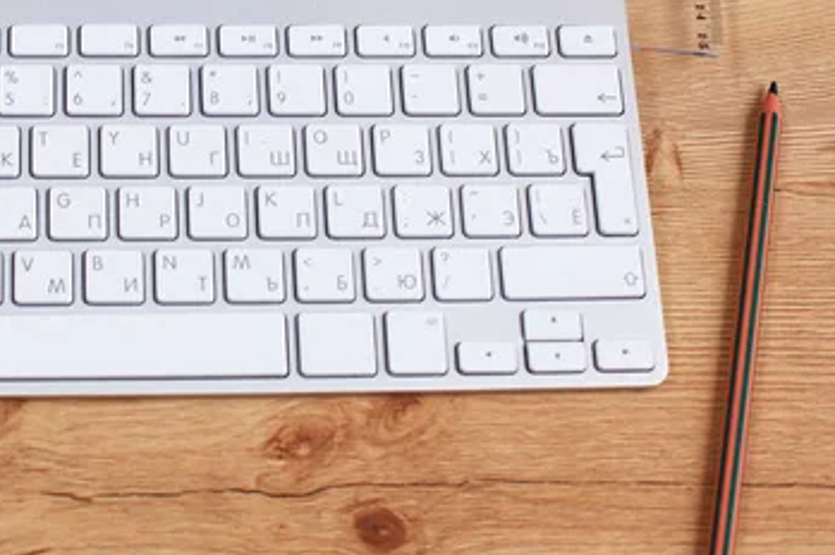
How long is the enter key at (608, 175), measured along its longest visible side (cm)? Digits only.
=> 3.2
